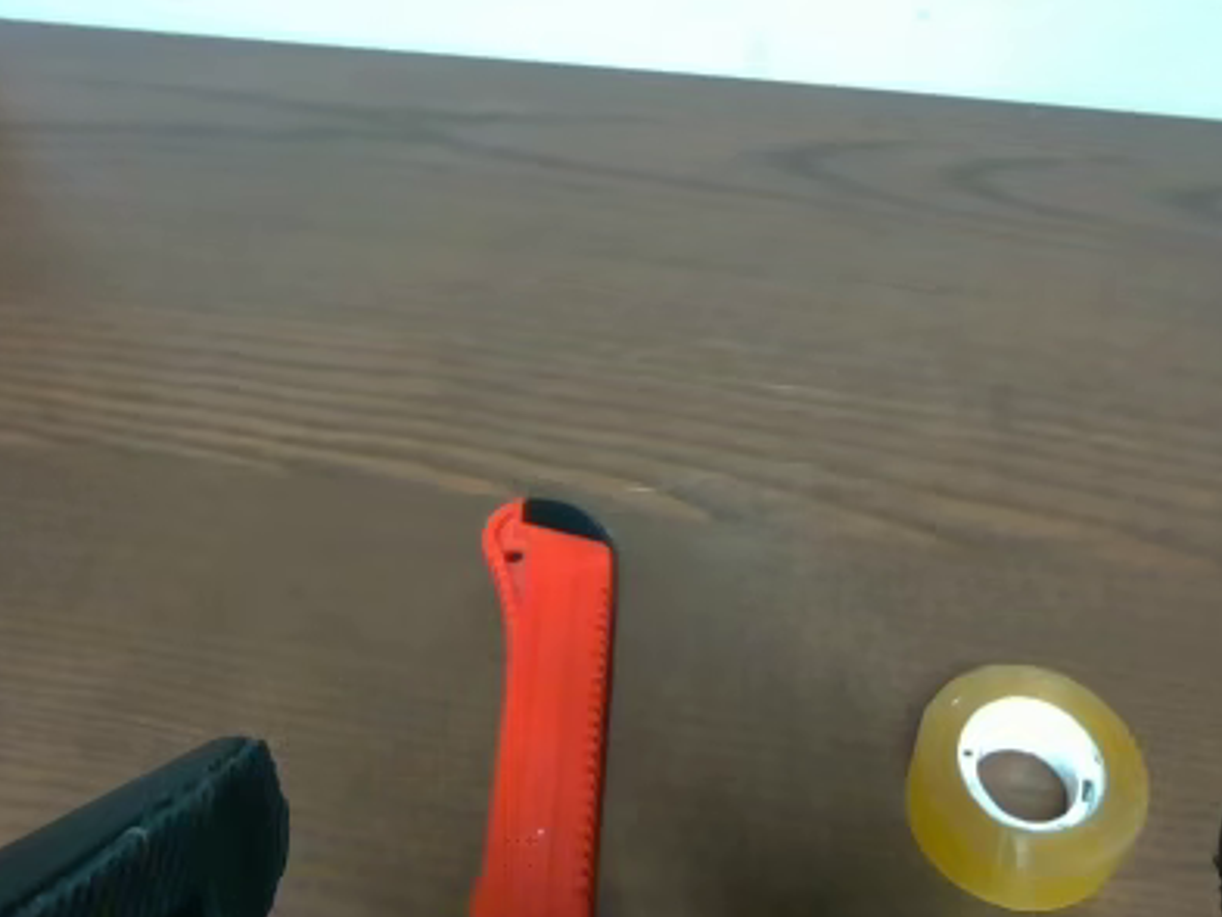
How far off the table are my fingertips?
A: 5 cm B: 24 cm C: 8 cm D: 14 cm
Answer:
D
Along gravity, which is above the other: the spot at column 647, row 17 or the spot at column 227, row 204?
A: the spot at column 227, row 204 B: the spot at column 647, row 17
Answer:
B
